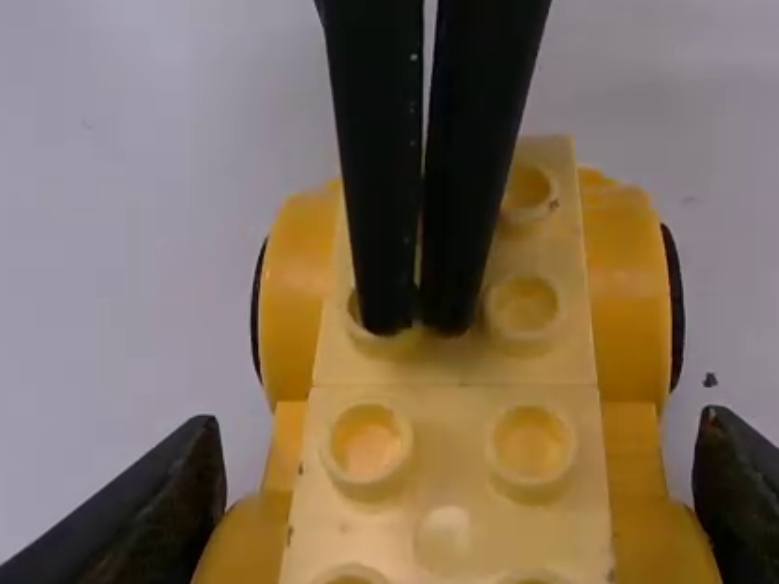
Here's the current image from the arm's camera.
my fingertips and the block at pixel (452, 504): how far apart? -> About 2.5 centimetres
